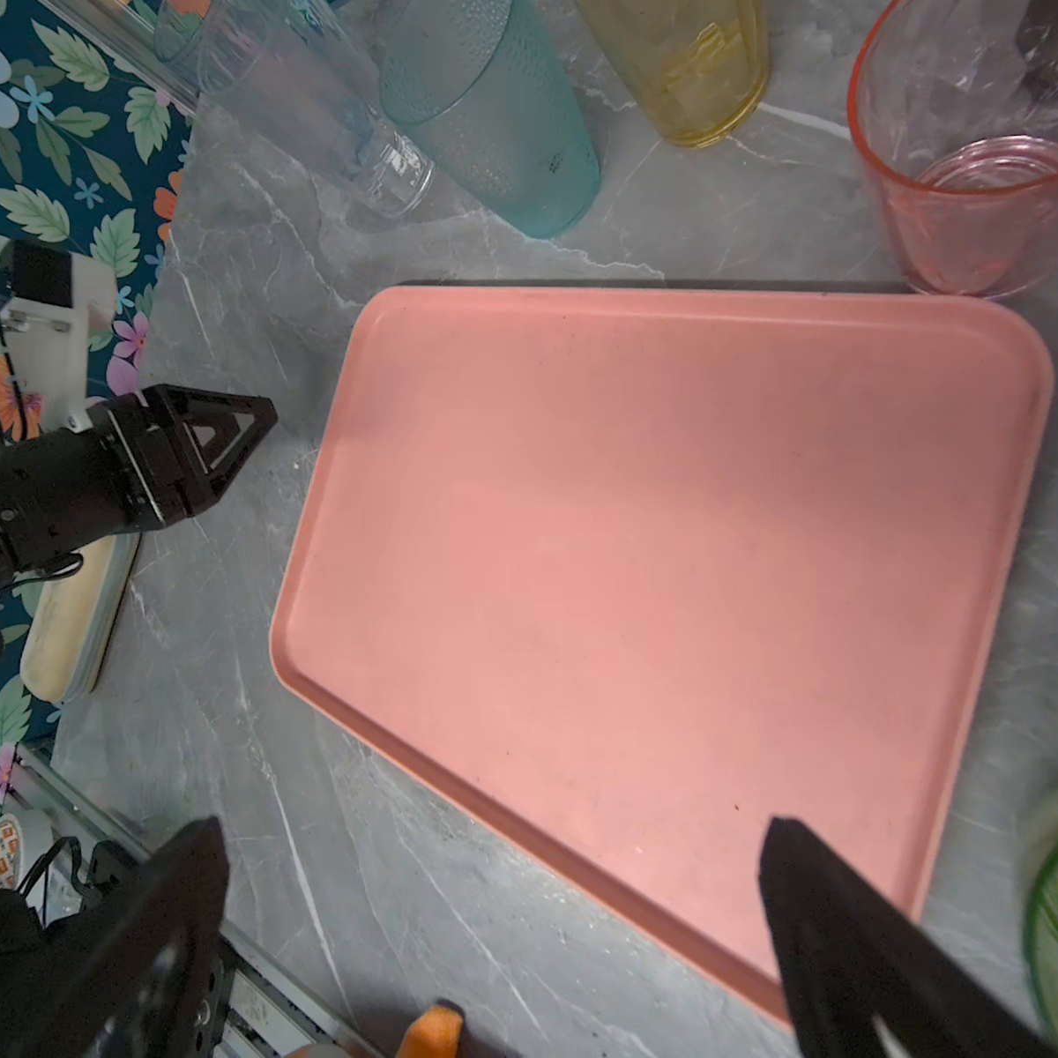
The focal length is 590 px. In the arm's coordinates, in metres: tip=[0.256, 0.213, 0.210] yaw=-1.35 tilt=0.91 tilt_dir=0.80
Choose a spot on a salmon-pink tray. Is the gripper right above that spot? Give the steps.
Salmon-pink tray: at (658, 531)
Spot straight below the gripper: (749, 751)
Offset right in the picture ~ -0.031 m
Offset up in the picture ~ 0.094 m
Picture right, in the arm's axes = (cos(yaw), sin(yaw)) = (cos(-1.35), sin(-1.35)) = (0.219, -0.976)
Picture up, in the arm's axes = (-sin(yaw), cos(yaw)) = (0.976, 0.219)
Move = offset right * picture right + offset up * picture up = -0.031 * (0.219, -0.976) + 0.094 * (0.976, 0.219) = (0.085, 0.051) m
Goal = tip + move = (0.256, 0.213) + (0.085, 0.051) = (0.341, 0.264) m
Length of the move = sqrt(0.085**2 + 0.051**2) = 0.099 m
Lined up (within 0.02 m)? 0.099 >= 0.02, so no
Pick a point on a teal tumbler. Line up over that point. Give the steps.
Teal tumbler: at (476, 93)
Spot straight below the gripper: (749, 751)
Offset right in the picture ~ -0.059 m
Offset up in the picture ~ 0.255 m
Picture right, in the arm's axes = (cos(yaw), sin(yaw)) = (cos(-1.35), sin(-1.35)) = (0.219, -0.976)
Picture up, in the arm's axes = (-sin(yaw), cos(yaw)) = (0.976, 0.219)
Move = offset right * picture right + offset up * picture up = -0.059 * (0.219, -0.976) + 0.255 * (0.976, 0.219) = (0.236, 0.113) m
Goal = tip + move = (0.256, 0.213) + (0.236, 0.113) = (0.492, 0.326) m
Length of the move = sqrt(0.236**2 + 0.113**2) = 0.262 m
Lined up before moving (within 0.02 m)? 0.262 >= 0.02, so no
